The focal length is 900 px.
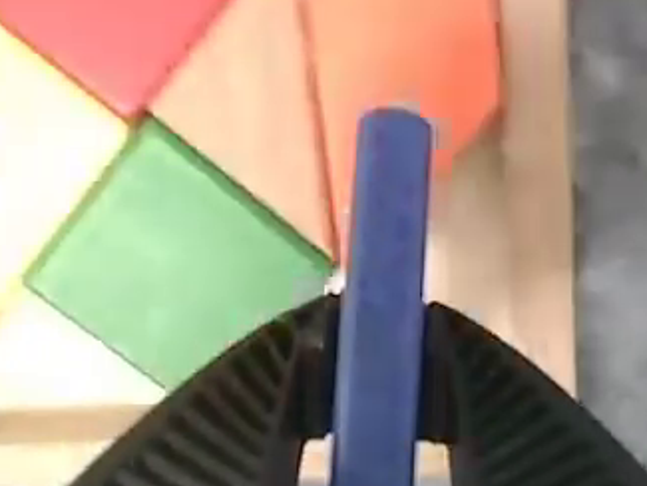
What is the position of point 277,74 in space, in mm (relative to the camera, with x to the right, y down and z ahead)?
(-7, -24, 128)

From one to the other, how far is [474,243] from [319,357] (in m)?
0.04

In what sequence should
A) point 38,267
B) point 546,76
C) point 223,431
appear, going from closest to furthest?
point 223,431 → point 546,76 → point 38,267

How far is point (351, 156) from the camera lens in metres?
0.13

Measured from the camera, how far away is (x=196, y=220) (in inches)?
5.37

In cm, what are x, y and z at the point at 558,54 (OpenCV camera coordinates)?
(3.3, -2.6, 12.2)

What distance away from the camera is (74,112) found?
13.5cm

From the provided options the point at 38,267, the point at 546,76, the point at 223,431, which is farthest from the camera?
the point at 38,267

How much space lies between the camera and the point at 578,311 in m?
0.15

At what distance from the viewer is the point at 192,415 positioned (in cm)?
10.3

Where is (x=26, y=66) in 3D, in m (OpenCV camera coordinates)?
(-0.042, -0.025, 0.133)

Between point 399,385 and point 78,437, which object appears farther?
point 78,437

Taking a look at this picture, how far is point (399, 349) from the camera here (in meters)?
0.11

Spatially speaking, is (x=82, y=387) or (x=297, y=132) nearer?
(x=297, y=132)

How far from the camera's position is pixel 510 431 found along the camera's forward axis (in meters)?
0.10

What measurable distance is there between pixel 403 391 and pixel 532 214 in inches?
1.46

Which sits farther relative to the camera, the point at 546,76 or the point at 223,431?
the point at 546,76

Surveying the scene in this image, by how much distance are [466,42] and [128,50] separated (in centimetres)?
4.8

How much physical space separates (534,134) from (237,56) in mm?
44

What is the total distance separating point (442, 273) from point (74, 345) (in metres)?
0.06

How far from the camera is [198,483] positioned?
0.10m

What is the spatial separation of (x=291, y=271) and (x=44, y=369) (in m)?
0.05

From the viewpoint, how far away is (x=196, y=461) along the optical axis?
0.319 feet
